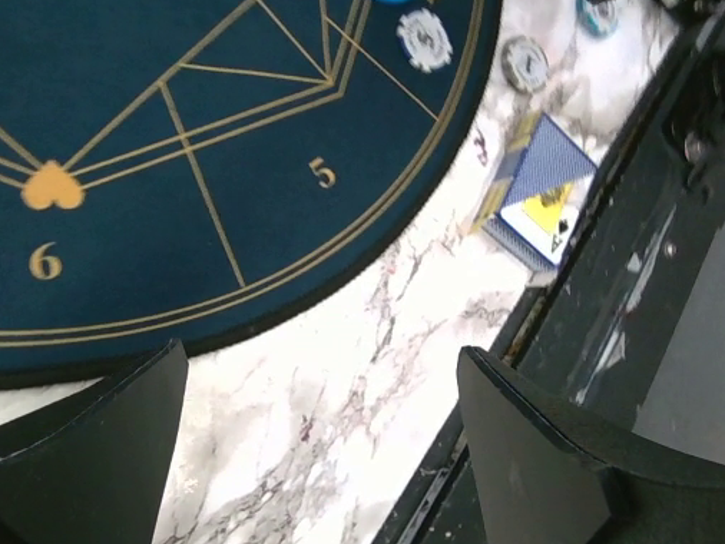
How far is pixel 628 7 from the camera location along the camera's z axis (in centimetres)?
48.3

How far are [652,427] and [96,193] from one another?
438 millimetres

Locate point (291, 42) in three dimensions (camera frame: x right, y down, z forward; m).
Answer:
(-0.040, -0.128, 0.315)

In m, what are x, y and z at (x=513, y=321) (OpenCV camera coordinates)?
(0.105, 0.034, 0.391)

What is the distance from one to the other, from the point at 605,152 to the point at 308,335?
0.297 metres

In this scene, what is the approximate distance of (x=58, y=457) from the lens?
8.1cm

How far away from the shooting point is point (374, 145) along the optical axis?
33.7 cm

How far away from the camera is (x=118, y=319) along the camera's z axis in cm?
25.7

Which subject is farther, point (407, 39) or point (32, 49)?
point (407, 39)

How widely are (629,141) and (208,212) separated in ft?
1.189

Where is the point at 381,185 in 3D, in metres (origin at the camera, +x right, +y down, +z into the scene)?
(0.011, -0.051, 0.337)

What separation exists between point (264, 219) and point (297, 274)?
0.034 m

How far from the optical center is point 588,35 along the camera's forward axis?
0.454 m

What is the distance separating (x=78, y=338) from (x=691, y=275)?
0.486m

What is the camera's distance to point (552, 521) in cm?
8.4

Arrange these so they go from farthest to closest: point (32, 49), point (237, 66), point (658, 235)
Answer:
point (658, 235) → point (237, 66) → point (32, 49)

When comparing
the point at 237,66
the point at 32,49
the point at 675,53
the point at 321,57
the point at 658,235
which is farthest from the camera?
the point at 675,53

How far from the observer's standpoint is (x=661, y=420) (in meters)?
0.460

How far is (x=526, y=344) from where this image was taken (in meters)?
0.400

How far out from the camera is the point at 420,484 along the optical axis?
343mm

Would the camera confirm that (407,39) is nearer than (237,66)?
No

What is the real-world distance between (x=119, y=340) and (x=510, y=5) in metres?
0.351
